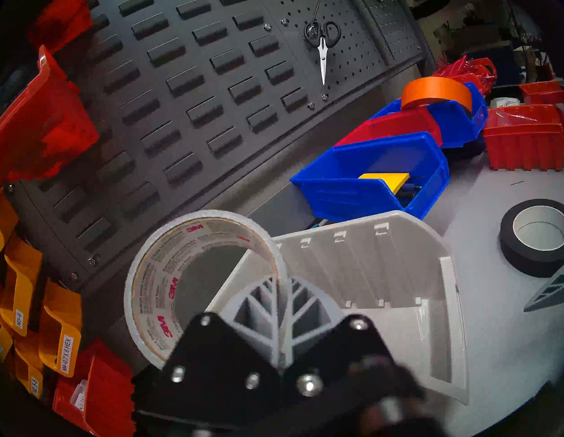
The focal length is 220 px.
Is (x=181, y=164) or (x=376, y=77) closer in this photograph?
(x=181, y=164)

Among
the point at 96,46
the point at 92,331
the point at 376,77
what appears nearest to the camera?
the point at 96,46

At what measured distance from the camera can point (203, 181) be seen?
1.029 feet

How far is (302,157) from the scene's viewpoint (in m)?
0.394

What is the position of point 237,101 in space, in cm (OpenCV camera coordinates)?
(-6.7, -17.8, 31.9)

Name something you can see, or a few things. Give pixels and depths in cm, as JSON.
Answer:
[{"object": "silver-grey roll", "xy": [170, 275], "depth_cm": 13.8}]

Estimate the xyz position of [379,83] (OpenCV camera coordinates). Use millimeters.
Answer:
(223, -308, 457)

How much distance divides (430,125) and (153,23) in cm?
44.0

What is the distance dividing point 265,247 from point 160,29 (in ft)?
1.164

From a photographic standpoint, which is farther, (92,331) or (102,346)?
(92,331)

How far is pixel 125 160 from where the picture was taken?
0.263 meters

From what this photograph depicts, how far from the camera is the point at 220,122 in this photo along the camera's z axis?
1.026 feet

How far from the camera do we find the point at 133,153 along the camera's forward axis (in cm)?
26.6

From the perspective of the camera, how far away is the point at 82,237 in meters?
0.249

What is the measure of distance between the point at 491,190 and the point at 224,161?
43.4 cm

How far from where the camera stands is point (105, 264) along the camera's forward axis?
0.879 ft

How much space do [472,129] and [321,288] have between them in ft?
1.040

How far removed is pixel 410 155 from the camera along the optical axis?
0.860 feet
